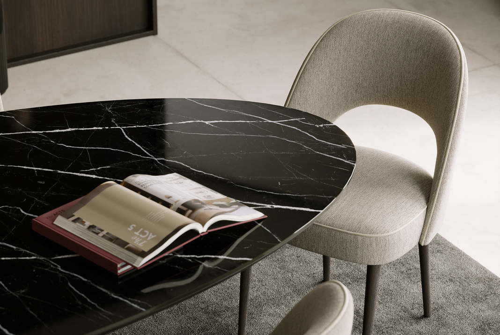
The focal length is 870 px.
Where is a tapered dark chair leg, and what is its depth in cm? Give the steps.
Position in the image: (425, 278)
Edges: (423, 245), (427, 317)
Span in pixels = √((427 − 423)² + (317 − 245)²) = 72 px
Real span ≈ 21.7 cm
Depth = focal length × real span / span in pixels = 870 × 21.7 / 72 = 262.2 cm
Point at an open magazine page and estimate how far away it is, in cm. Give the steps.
Position in the image: (192, 199)
Edges: (127, 177), (259, 217)
Span in pixels = √((259 − 127)² + (217 − 177)²) = 138 px
Real span ≈ 31.6 cm
Depth = focal length × real span / span in pixels = 870 × 31.6 / 138 = 199.2 cm
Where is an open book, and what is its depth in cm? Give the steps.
Position in the image: (151, 215)
Edges: (53, 223), (262, 213)
Span in pixels = √((262 − 53)² + (223 − 213)²) = 209 px
Real span ≈ 45.8 cm
Depth = focal length × real span / span in pixels = 870 × 45.8 / 209 = 190.7 cm
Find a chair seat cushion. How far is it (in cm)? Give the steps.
Position in the image: (373, 211)
Edges: (323, 254), (422, 168)
Span in pixels = √((422 − 323)² + (254 − 168)²) = 131 px
Real span ≈ 36.6 cm
Depth = focal length × real span / span in pixels = 870 × 36.6 / 131 = 243.1 cm
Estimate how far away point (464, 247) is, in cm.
309.9
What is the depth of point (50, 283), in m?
1.77
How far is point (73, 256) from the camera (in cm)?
184.1
